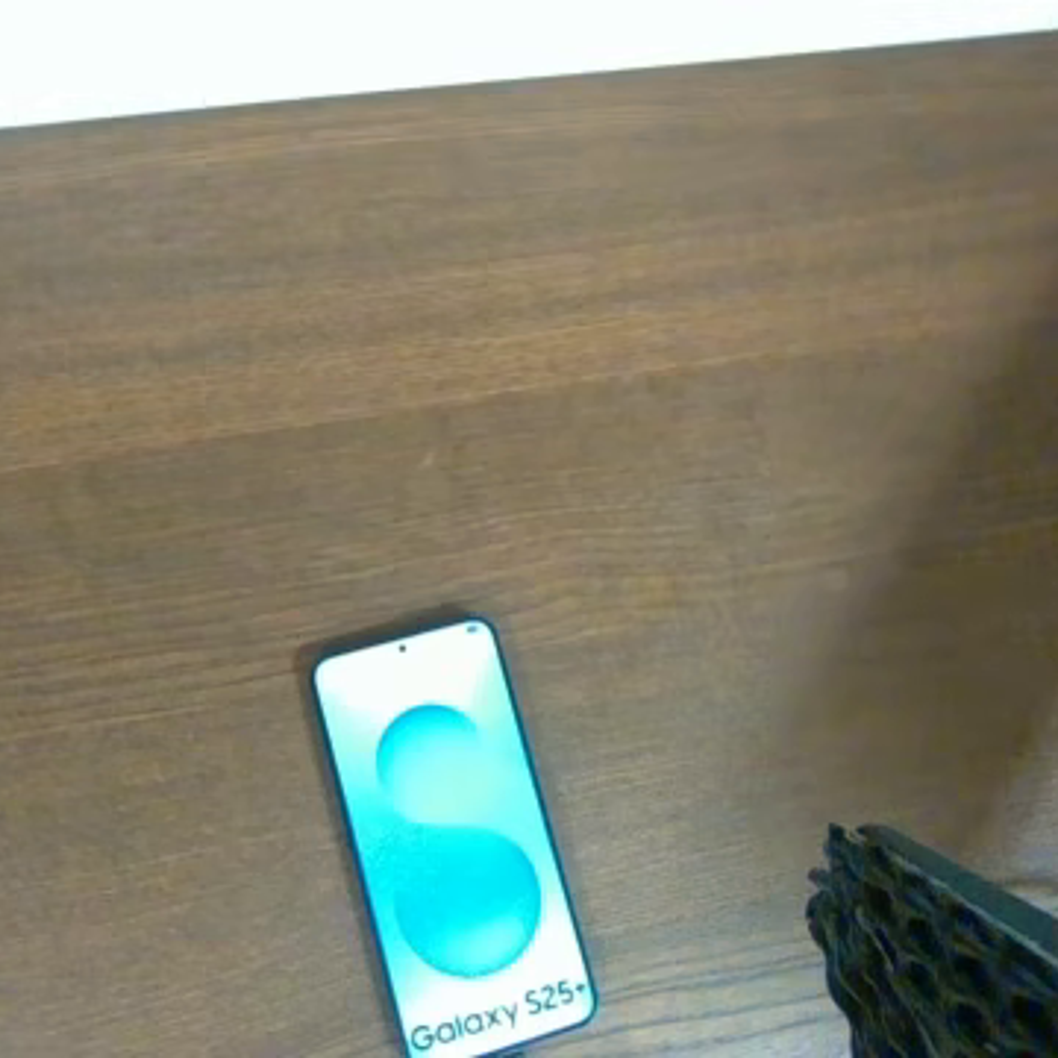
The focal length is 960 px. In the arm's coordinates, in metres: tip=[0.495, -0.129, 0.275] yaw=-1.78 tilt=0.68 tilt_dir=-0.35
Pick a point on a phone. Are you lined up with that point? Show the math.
Phone: pixel (454, 853)
Spot straight below the gripper: (311, 774)
Offset right in the picture ≈ 0.054 m
Offset up in the picture ≈ -0.029 m
Picture right, in the arm's axes = (cos(yaw), sin(yaw)) = (cos(-1.78), sin(-1.78)) = (-0.208, -0.978)
Picture up, in the arm's axes = (-sin(yaw), cos(yaw)) = (0.978, -0.208)
Move = offset right · picture right + offset up · picture up = 0.054 · (-0.208, -0.978) + (-0.029) · (0.978, -0.208) = (-0.040, -0.047) m
Target = tip + move = (0.495, -0.129) + (-0.040, -0.047) = (0.455, -0.176) m
Length of the move = √((-0.040)² + (-0.047)²) = 0.062 m
Lined up (within 0.02 m)? 0.062 ≥ 0.02, so no
